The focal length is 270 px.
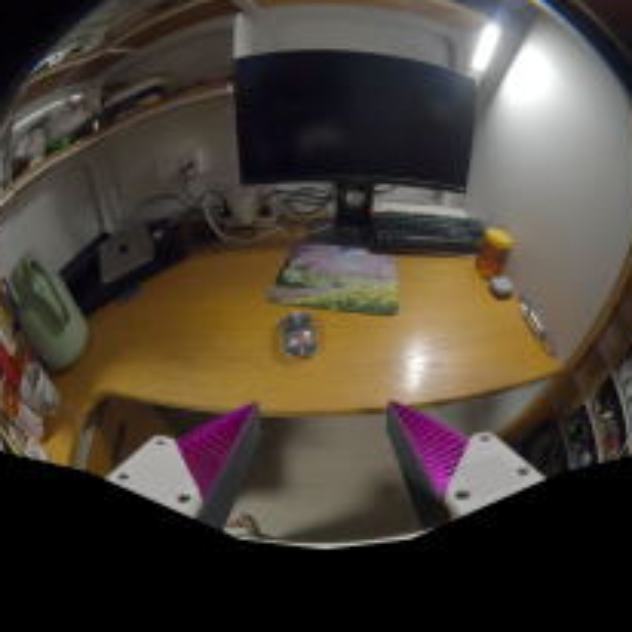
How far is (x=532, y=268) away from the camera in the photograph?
0.481m

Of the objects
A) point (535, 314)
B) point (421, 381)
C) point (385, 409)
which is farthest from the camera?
point (535, 314)

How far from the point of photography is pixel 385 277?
593mm

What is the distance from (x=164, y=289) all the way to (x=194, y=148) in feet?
1.606

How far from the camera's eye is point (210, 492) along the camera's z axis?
72 mm

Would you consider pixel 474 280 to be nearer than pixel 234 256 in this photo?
Yes

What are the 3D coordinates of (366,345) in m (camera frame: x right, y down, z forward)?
(0.089, 0.052, 0.466)

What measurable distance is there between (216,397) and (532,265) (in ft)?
2.384

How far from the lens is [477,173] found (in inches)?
24.98

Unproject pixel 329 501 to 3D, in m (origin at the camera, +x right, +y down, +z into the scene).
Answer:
(0.049, 0.774, 0.917)

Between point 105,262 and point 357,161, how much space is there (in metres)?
0.740

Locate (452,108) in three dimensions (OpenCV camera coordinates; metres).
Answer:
(0.307, -0.470, 0.407)

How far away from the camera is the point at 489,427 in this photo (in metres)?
0.690

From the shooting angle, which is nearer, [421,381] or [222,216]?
[421,381]

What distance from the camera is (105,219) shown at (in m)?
0.735

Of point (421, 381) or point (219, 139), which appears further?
point (219, 139)

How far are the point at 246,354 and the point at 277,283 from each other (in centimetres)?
19.3

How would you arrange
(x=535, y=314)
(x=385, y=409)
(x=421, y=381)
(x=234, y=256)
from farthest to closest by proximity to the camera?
(x=234, y=256), (x=535, y=314), (x=421, y=381), (x=385, y=409)

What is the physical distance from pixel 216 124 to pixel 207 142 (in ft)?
0.229

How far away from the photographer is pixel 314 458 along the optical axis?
105.9cm

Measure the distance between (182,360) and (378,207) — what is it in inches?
26.66

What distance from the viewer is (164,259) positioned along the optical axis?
63.3 centimetres

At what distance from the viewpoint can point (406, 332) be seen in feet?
1.579
